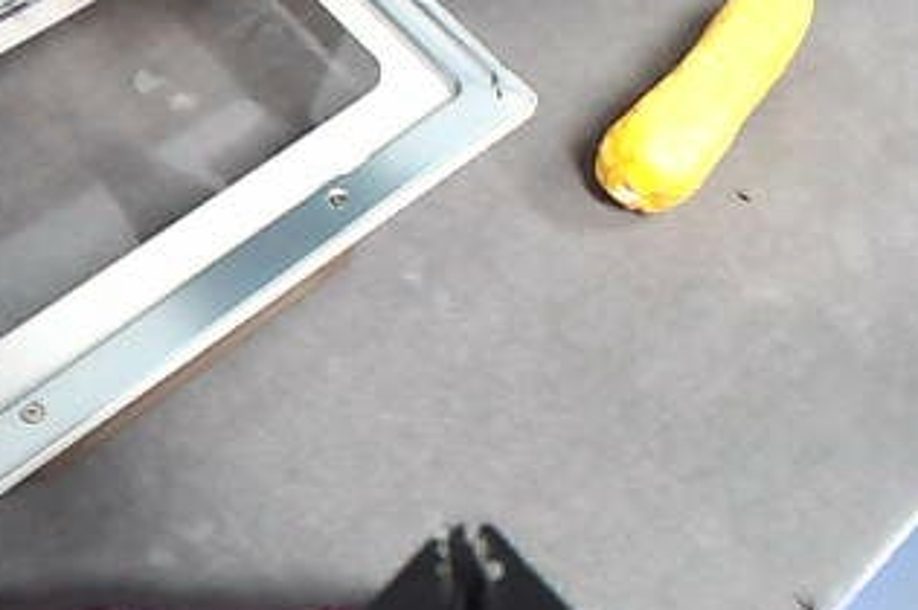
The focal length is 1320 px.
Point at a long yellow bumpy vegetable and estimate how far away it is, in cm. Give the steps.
Position in the image: (672, 135)
Edge pixels: (680, 65), (742, 122)
Apparent size = √((742 − 680)² + (122 − 65)²) = 84 px
Actual size ≈ 3.2 cm
Depth = focal length × actual size ÷ apparent size = 1320 × 3.2 ÷ 84 = 50.3 cm
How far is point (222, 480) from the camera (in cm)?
44.2
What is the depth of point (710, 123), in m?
0.497
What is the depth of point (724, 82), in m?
0.506
